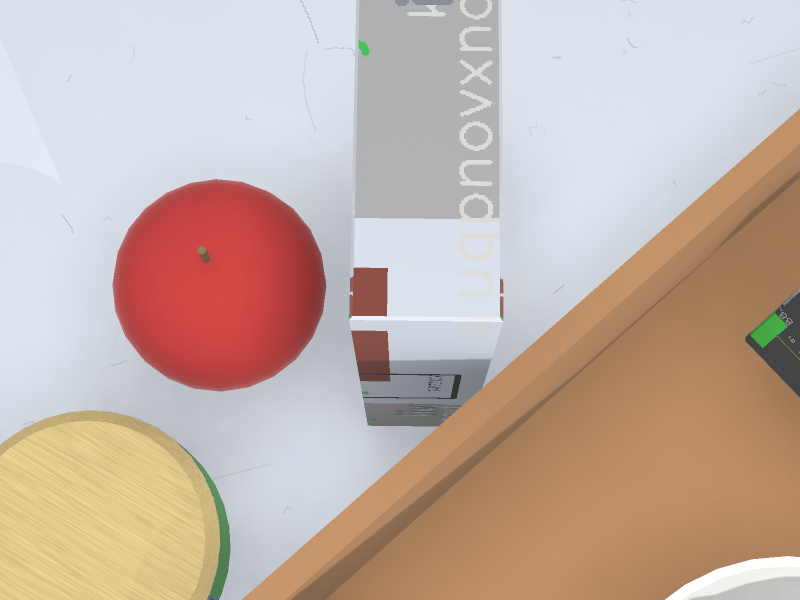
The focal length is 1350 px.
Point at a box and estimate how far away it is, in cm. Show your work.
Location: (426, 205)
Endpoints: (352, 213), (502, 213)
Size in pixels = 502 - 352 = 150 px
Actual size ≈ 3.5 cm
Distance from the camera = focal length × actual size / size in pixels = 1350 × 3.5 / 150 = 31.5 cm
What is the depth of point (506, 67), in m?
0.49
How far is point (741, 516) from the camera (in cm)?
45.3
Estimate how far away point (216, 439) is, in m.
0.46
